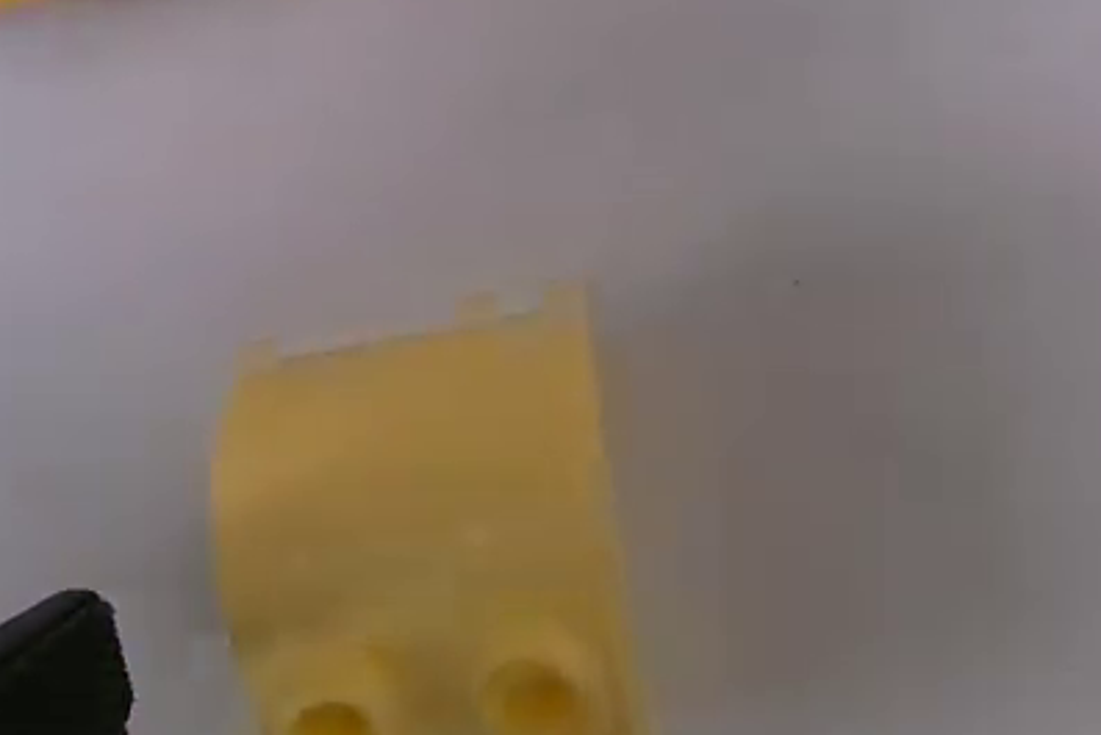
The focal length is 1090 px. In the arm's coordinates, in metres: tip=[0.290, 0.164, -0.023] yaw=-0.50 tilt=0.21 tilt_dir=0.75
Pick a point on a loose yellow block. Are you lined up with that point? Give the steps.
Loose yellow block: at (425, 528)
Going straight down, the gripper lands at: (643, 647)
Gap right in the image ≈ -0.017 m
Gap up in the image ≈ 0.017 m
Image right, in the arm's axes = (cos(yaw), sin(yaw)) = (cos(-0.50), sin(-0.50)) = (0.878, -0.479)
Image up, in the arm's axes = (-sin(yaw), cos(yaw)) = (0.479, 0.878)
Move = gap right × image right + gap up × image up = -0.017 × (0.878, -0.479) + 0.017 × (0.479, 0.878) = (-0.007, 0.023) m
Goal = tip + move = (0.290, 0.164) + (-0.007, 0.023) = (0.283, 0.187) m
Length of the move = √((-0.007)² + 0.023²) = 0.024 m
Lined up (within 0.02 m)? 0.024 ≥ 0.02, so no
